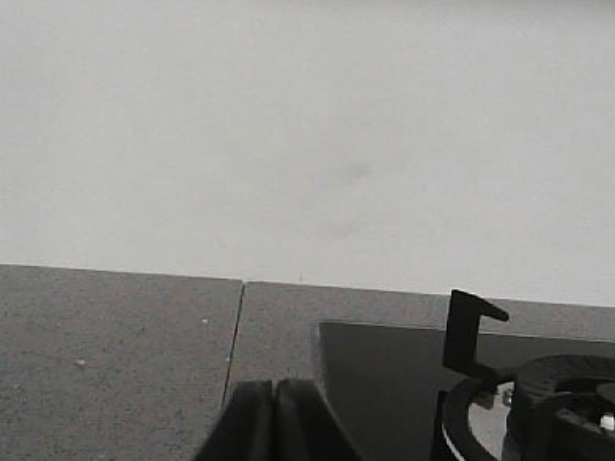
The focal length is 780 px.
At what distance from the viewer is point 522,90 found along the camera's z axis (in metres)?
0.609

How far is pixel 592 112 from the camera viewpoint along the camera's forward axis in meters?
0.613

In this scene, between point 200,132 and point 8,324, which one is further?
point 200,132

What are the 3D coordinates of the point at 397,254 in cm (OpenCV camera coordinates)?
(7.2, 1.9, 64.2)

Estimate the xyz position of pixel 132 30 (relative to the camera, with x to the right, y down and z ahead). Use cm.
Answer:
(-13.4, -15.3, 59.8)

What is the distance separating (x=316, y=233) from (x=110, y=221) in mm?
168

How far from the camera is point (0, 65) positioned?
1.981ft

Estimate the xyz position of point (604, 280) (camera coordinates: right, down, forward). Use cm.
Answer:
(23.9, 4.1, 64.7)

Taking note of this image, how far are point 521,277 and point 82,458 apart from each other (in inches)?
15.94

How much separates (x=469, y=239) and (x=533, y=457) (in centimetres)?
32.2

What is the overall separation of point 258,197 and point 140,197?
9.6cm

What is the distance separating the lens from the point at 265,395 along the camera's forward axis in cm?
11.0

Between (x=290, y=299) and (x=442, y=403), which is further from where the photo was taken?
(x=290, y=299)

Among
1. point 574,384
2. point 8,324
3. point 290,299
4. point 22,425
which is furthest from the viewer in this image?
point 290,299

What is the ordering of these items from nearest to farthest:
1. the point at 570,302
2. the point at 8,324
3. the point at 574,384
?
the point at 574,384 < the point at 8,324 < the point at 570,302

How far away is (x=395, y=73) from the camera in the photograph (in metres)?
0.605

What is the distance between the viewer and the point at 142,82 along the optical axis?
60.7 cm

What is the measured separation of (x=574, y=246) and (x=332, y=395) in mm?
293

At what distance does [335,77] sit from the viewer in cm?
60.7

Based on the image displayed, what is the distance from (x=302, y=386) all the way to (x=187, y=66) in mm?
520

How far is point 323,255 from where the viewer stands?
25.29 inches

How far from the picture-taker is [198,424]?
1.322 ft
